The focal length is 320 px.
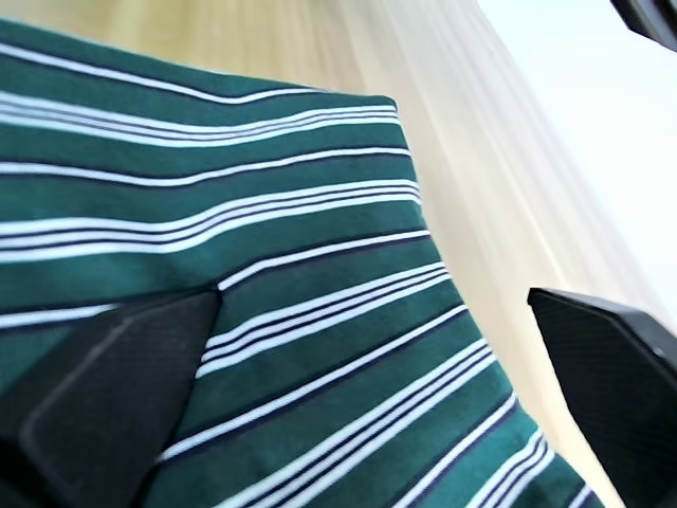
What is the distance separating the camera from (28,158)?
98 millimetres

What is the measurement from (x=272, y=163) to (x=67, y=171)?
0.069m

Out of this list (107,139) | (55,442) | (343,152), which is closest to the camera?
(55,442)

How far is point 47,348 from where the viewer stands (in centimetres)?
8.3

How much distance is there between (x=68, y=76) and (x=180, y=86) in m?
0.037

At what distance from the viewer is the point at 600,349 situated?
6.5 cm

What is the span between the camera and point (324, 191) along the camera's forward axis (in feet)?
0.460

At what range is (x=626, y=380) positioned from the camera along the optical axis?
2.26 inches

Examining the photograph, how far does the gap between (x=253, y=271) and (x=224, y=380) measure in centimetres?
3.4

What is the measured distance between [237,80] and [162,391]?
13.7 centimetres

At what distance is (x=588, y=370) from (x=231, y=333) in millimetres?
93

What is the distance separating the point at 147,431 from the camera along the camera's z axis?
0.212 ft

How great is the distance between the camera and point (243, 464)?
0.086 m

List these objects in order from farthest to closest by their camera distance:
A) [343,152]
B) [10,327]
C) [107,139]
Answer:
[343,152] → [107,139] → [10,327]

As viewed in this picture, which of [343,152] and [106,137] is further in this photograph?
[343,152]

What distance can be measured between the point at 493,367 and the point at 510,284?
0.098 m

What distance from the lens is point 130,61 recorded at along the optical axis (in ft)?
0.409

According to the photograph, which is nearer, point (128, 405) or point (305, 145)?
point (128, 405)

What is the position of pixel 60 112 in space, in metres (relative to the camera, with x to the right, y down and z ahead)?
(-0.097, -0.055, 0.109)

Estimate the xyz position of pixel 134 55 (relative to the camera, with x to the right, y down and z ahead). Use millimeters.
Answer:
(-83, -86, 126)

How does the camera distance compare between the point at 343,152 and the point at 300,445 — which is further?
the point at 343,152

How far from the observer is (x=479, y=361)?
0.147 m

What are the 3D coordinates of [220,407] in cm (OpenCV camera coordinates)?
(-3.5, 3.8, 9.0)
